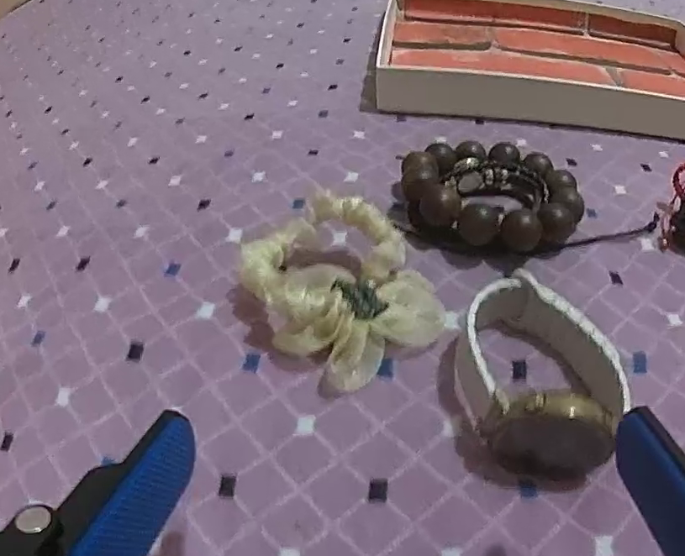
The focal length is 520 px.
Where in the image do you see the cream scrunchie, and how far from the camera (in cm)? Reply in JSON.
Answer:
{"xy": [334, 288], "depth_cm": 20.1}

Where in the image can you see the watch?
(540, 380)

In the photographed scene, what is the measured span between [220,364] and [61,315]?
9.1 centimetres

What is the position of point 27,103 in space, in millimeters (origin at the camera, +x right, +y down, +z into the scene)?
(-317, -166, 422)

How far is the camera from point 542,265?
0.756 ft

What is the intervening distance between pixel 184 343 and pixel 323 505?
0.296 feet

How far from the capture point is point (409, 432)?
0.589ft

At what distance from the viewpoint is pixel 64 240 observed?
0.864 feet

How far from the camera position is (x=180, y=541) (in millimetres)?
158

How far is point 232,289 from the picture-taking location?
0.23 metres

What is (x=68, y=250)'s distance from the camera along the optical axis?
10.10 inches

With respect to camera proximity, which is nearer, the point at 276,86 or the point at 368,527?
the point at 368,527

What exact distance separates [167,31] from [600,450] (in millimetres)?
587

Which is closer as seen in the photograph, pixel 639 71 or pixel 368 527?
pixel 368 527

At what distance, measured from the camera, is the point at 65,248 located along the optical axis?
259 millimetres

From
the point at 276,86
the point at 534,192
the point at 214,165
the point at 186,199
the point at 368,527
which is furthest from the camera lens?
the point at 276,86

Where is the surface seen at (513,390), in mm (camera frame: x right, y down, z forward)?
(64, 44, 187)

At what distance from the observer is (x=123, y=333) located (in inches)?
8.49

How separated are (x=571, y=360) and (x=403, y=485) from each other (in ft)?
0.27
